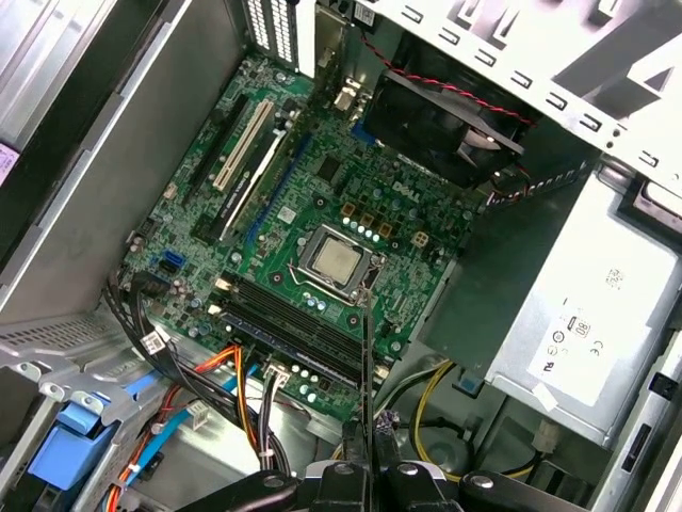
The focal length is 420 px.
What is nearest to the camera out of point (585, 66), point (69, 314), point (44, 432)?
point (44, 432)

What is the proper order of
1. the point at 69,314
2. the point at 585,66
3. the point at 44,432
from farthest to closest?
the point at 585,66, the point at 69,314, the point at 44,432

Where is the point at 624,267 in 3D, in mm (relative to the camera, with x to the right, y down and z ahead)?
(160, 3, 235)

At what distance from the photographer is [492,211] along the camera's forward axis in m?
0.357

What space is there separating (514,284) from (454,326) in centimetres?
6.9

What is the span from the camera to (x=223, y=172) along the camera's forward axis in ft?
1.136

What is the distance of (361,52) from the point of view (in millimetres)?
277

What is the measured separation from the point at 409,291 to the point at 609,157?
184 mm

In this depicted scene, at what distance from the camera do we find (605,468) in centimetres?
22.4

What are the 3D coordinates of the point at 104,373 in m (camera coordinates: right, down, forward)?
(-0.144, 0.069, 0.257)

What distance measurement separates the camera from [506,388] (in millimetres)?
228

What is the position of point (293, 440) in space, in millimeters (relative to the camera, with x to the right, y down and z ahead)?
(-41, 157, 372)

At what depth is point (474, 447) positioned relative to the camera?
0.377m

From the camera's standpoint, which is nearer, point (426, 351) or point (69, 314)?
point (69, 314)

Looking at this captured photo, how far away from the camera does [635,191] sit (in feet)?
0.747

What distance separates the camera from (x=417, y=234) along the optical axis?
362 mm

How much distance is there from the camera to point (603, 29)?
39.7cm

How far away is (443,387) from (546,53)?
325mm

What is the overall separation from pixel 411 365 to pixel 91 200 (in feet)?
0.924

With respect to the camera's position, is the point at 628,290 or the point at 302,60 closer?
the point at 628,290

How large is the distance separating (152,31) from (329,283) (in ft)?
0.717

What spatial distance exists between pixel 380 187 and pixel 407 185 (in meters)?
0.024

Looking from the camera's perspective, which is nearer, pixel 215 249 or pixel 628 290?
pixel 628 290
